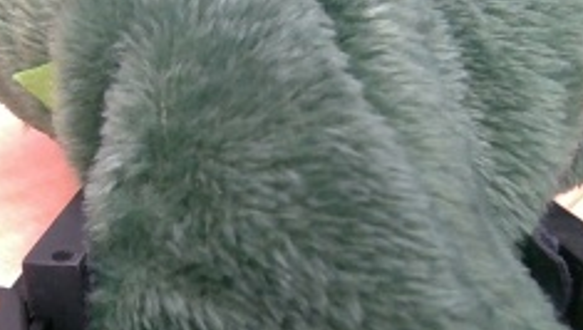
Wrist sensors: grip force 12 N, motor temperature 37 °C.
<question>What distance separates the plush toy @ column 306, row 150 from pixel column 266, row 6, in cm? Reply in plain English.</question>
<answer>Somewhere around 1.9 centimeters.</answer>
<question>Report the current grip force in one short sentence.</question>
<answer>The grip force is 12 N.</answer>
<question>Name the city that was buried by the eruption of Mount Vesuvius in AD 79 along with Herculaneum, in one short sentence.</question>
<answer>Pompeii was buried by that eruption along with Herculaneum.</answer>
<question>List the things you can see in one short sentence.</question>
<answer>I can see a large green furry item, black gripper parts at the bottom corners, a small light green piece at the left, and a pinkish surface behind.</answer>
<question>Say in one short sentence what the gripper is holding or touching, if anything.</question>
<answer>Something green and furry is right up against the gripper, but I can't tell for sure whether it's being held.</answer>
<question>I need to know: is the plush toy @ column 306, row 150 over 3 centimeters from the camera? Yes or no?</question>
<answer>yes</answer>
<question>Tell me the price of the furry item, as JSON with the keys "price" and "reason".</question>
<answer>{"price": null, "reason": "The photo doesn't show what it cost, so I can't tell."}</answer>
